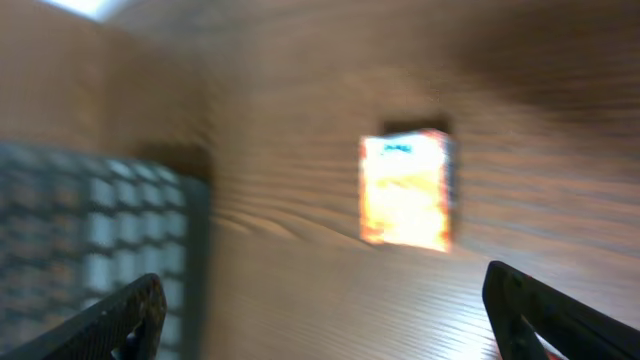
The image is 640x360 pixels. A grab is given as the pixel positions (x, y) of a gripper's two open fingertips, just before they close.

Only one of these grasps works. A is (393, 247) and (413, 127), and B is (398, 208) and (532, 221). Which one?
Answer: A

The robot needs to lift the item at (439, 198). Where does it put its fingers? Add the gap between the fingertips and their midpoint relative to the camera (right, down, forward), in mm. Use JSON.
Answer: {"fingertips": [[364, 189], [467, 190]], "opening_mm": 72, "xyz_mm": [66, 8, 225]}

